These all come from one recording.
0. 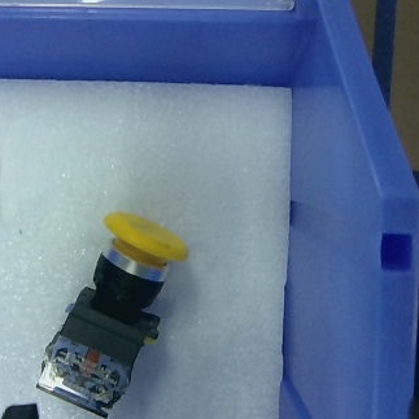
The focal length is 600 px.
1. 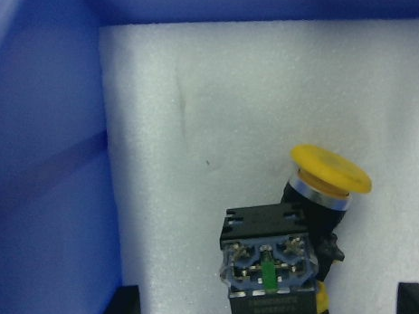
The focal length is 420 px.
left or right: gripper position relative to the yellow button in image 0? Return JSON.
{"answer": "right"}

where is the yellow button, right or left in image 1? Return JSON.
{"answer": "right"}

